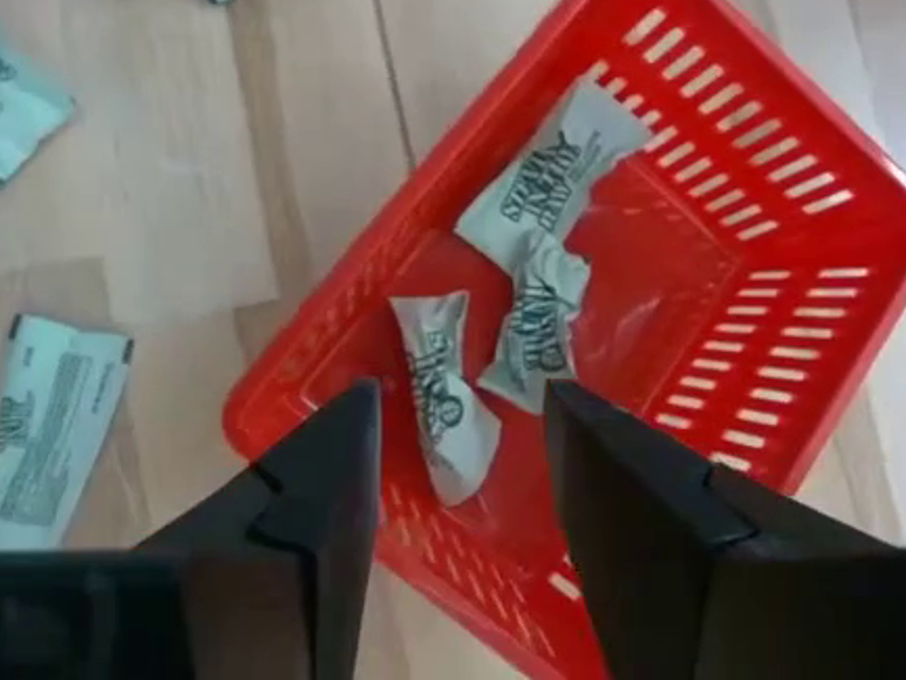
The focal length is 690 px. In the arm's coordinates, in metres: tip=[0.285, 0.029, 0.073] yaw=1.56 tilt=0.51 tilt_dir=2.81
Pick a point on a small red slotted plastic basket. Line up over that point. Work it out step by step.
Small red slotted plastic basket: at (794, 262)
Where the gripper would land: (402, 401)
Offset right in the image ≈ 0.118 m
Offset up in the image ≈ 0.041 m
Image right, in the arm's axes = (cos(yaw), sin(yaw)) = (cos(1.56), sin(1.56)) = (0.011, 1.000)
Image up, in the arm's axes = (-sin(yaw), cos(yaw)) = (-1.000, 0.011)
Move = offset right × image right + offset up × image up = 0.118 × (0.011, 1.000) + 0.041 × (-1.000, 0.011) = (-0.040, 0.118) m
Target = tip + move = (0.285, 0.029) + (-0.040, 0.118) = (0.245, 0.147) m
Length of the move = √((-0.040)² + 0.118²) = 0.125 m
Lined up before moving (within 0.02 m)? 0.125 ≥ 0.02, so no
